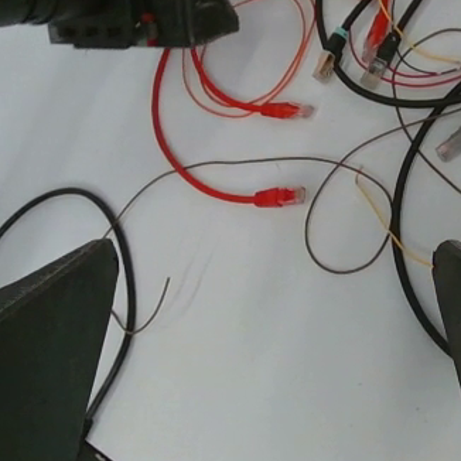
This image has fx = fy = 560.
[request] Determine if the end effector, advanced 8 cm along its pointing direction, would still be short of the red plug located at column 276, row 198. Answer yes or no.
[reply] Yes.
